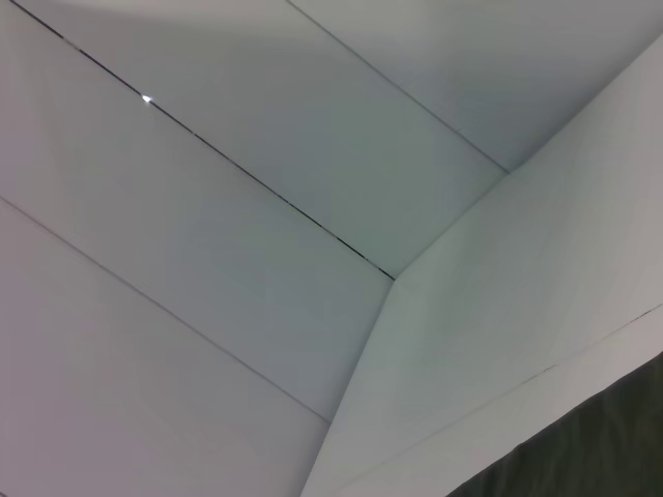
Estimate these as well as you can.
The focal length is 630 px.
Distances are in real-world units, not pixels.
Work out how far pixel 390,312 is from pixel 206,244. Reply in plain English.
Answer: ~0.41 metres
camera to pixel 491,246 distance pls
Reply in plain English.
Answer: Depth: 1.00 metres.
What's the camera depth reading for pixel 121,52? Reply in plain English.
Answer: 1.32 metres.
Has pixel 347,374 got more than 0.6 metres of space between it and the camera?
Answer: Yes.
